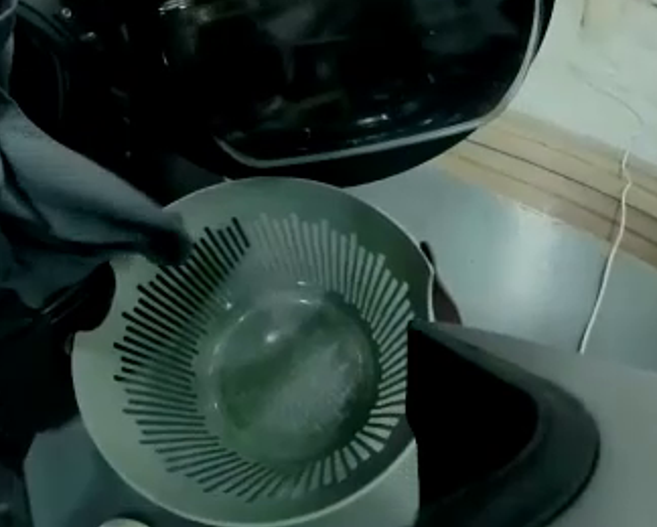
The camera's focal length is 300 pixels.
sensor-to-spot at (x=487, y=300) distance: 21.9 inches.
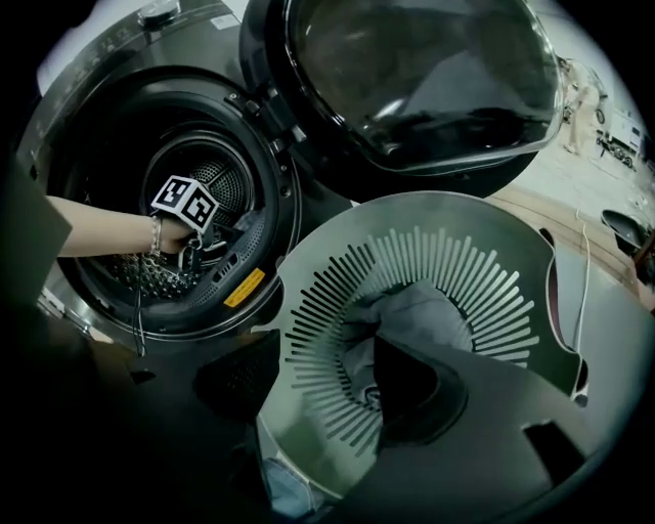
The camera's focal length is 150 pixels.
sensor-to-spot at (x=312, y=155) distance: 7.5 inches.
